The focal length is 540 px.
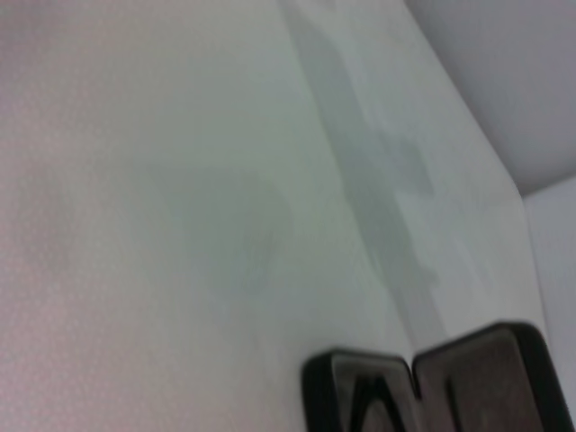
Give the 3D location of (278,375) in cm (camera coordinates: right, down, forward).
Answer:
(-0.7, 6.6, 22.9)

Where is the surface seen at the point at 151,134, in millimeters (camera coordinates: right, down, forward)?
(-57, -34, 220)

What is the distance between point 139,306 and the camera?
0.615 feet

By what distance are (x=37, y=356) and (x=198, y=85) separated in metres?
0.145

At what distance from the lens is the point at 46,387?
0.155 m

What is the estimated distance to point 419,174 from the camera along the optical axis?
16.78 inches

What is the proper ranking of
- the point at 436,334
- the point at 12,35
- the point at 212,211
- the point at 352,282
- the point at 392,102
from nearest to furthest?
the point at 12,35 → the point at 212,211 → the point at 352,282 → the point at 436,334 → the point at 392,102

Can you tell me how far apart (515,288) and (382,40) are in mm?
260

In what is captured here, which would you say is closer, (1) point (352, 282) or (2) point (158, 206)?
(2) point (158, 206)

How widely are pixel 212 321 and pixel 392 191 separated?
0.203 meters

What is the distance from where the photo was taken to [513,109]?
0.607 m

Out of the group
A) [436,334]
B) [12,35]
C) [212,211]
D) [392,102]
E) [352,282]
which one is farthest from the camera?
[392,102]

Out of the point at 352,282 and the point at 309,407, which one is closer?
the point at 309,407

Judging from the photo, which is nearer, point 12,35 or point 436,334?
point 12,35

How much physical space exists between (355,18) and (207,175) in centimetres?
26.2

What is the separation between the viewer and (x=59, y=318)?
0.540ft

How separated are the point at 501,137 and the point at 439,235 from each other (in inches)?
10.63

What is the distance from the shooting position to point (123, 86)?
21.7cm

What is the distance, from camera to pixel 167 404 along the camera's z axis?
0.601ft

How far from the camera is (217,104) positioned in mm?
261

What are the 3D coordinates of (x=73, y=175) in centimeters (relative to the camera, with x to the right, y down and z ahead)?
(-7.4, -1.4, 18.5)

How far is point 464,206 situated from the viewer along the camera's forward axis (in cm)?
48.3

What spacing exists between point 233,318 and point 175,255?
0.036 meters
